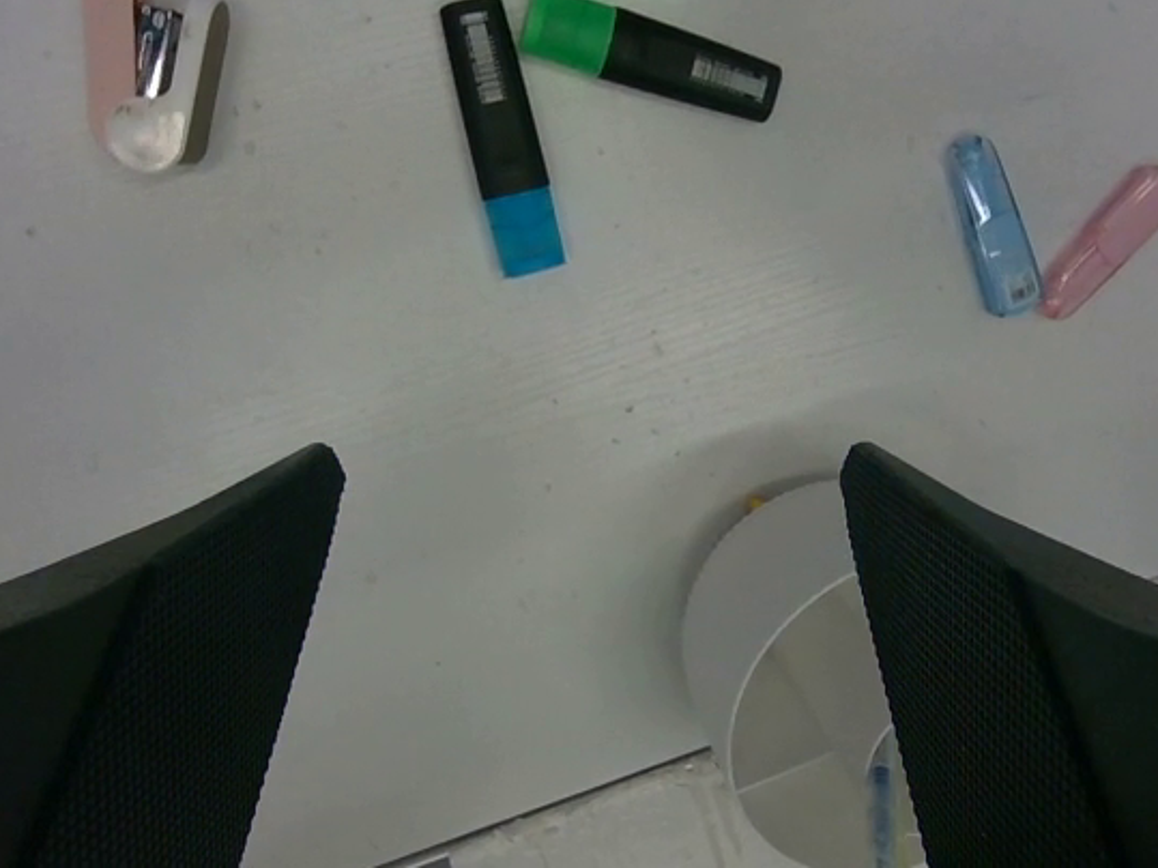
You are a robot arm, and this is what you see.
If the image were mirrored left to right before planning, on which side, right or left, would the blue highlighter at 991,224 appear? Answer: Left.
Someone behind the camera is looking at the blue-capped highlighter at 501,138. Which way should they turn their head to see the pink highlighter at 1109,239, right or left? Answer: Right.
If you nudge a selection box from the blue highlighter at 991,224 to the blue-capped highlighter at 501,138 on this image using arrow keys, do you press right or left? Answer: Left.
